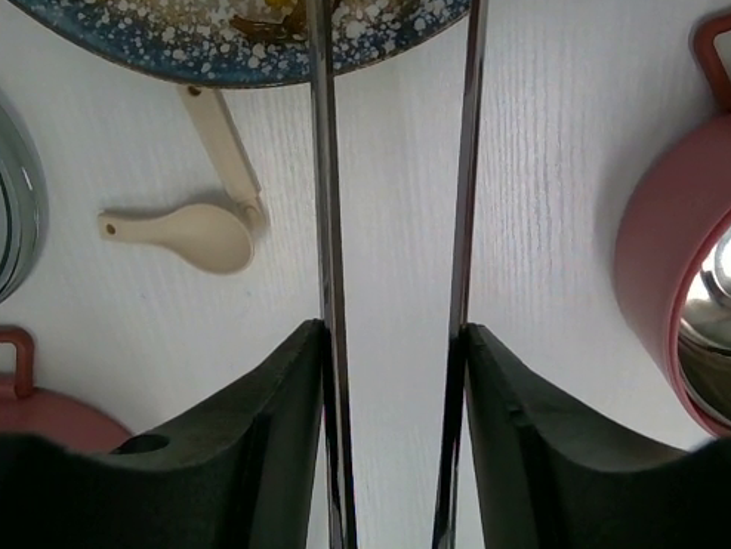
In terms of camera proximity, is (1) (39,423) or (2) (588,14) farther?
(1) (39,423)

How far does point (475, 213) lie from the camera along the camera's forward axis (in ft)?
0.855

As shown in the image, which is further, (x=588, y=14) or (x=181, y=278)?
(x=181, y=278)

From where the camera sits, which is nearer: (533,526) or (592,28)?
(533,526)

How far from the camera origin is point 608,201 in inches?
9.98

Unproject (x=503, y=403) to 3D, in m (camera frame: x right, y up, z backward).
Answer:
(0.022, -0.021, -0.092)

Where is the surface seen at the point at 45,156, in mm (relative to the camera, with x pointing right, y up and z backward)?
(-143, 53, -265)

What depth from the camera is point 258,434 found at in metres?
0.080

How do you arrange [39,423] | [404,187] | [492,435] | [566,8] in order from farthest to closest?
[39,423] > [404,187] > [566,8] > [492,435]

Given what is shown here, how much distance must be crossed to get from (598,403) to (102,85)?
0.929 ft

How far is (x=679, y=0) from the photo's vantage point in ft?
0.709

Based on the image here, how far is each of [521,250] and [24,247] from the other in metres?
0.230

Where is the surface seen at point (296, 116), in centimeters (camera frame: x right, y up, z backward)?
(-2.9, 6.8, -24.9)

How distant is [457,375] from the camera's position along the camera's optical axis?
0.142 m

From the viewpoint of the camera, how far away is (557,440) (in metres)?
0.074

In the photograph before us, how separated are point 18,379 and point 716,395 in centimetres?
34.3

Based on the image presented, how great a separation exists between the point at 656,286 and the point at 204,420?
0.631ft

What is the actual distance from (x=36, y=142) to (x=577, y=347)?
0.891ft

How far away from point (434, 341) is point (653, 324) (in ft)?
0.346

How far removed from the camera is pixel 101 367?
1.026 feet

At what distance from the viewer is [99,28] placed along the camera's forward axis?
22.3 centimetres

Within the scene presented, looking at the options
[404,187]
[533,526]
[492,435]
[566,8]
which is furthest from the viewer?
[404,187]

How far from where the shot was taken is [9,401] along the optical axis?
312 mm
